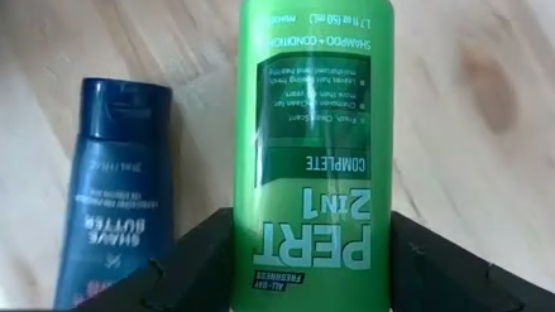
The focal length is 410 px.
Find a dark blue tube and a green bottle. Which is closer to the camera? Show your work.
Dark blue tube: at (119, 226), depth ≈ 12.9 cm
Green bottle: at (315, 48), depth ≈ 8.9 cm
Compare the depths: 8.9 < 12.9
Closer: green bottle
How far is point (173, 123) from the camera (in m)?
0.151
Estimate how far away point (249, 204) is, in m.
0.091
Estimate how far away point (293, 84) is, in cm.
8.9
